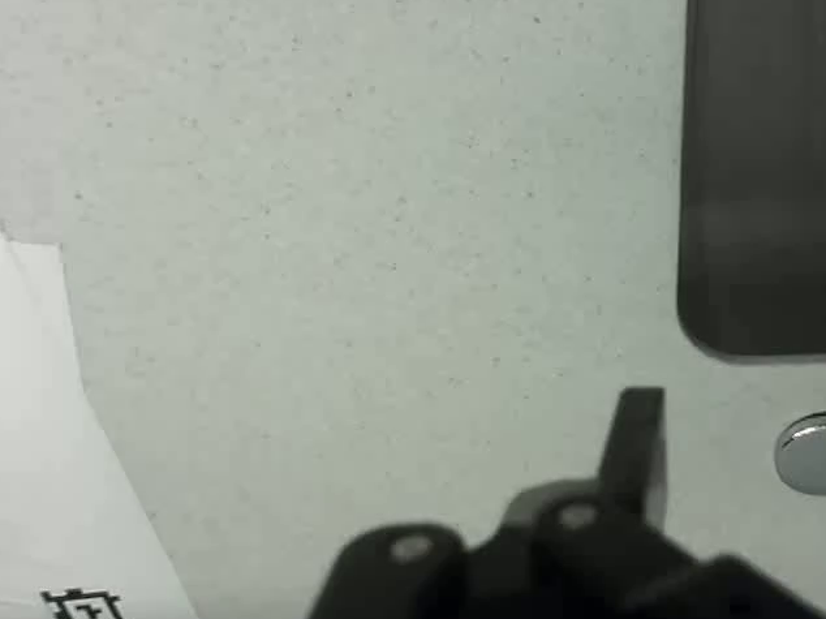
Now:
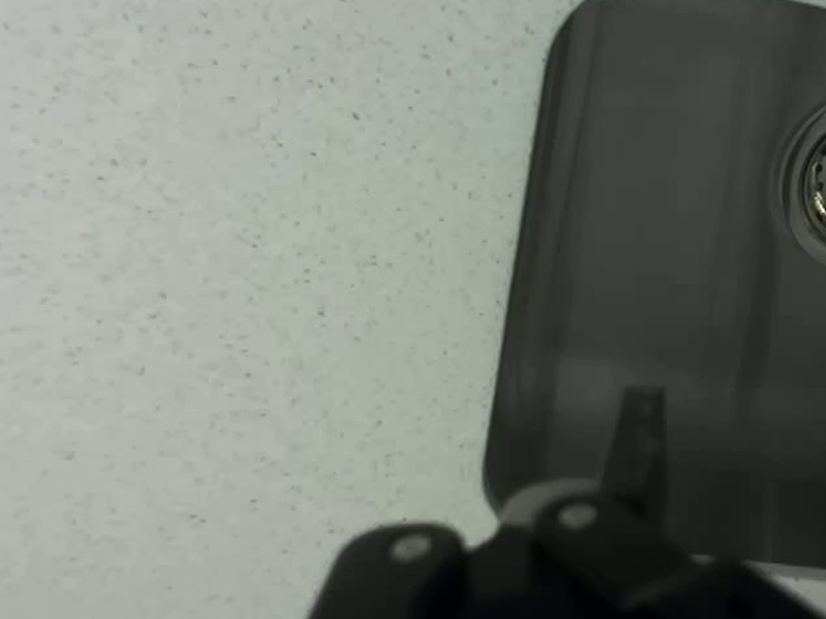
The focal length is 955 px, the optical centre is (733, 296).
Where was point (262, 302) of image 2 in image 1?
[481, 193]
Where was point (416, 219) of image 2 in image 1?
[597, 101]
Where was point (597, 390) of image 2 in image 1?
[739, 231]
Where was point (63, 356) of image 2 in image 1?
[331, 263]
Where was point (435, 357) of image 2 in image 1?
[627, 217]
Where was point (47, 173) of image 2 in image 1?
[298, 113]
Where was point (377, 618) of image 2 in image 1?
on the gripper
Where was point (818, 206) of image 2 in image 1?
out of view
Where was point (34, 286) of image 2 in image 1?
[301, 209]
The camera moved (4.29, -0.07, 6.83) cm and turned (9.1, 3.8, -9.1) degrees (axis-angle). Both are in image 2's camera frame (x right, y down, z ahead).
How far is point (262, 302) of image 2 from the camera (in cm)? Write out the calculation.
Match in image 1: (481, 193)
Lens distortion: small
With the camera's turn undone = (481, 193) rotated by (-9.1, -3.8, 9.1) degrees = (422, 300)
Parallax in x = 422 - 262 = 160 px
Pixels from centre = 422 - 733 = -311 px
Depth = (focal length × move right - pixels from centre × move ahead) / parallax = (955 × 4.29 - (-311) × 6.83) / 160 = (4096.95 - (-2124.13)) / 160 = 6221.08 / 160 = 38.9 cm
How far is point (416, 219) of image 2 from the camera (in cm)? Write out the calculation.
Match in image 1: (597, 101)
Lens distortion: small
With the camera's turn undone = (597, 101) rotated by (-9.1, -3.8, 9.1) degrees = (556, 230)
Parallax in x = 556 - 416 = 140 px
Pixels from centre = 556 - 733 = -177 px
Depth = (focal length × move right - pixels from centre × move ahead) / parallax = (955 × 4.29 - (-177) × 6.83) / 140 = (4096.95 - (-1208.91)) / 140 = 5305.86 / 140 = 37.9 cm
